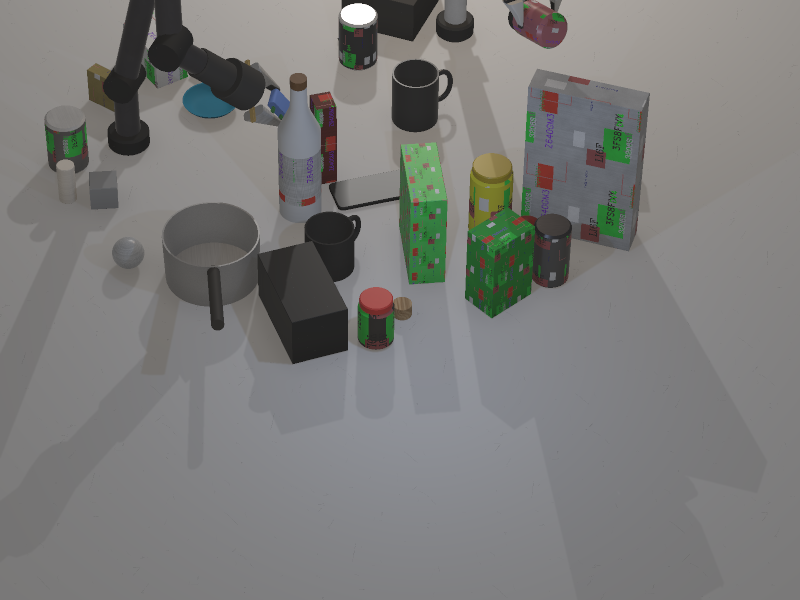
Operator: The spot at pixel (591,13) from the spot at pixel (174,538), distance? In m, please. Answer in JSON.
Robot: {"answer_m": 1.57}
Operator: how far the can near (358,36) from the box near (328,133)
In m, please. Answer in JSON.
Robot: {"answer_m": 0.33}
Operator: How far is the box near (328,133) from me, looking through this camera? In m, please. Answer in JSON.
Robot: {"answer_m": 4.91}
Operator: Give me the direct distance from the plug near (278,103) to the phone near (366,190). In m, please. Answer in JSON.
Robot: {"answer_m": 0.24}
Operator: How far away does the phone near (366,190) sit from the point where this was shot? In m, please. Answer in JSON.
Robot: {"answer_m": 4.96}
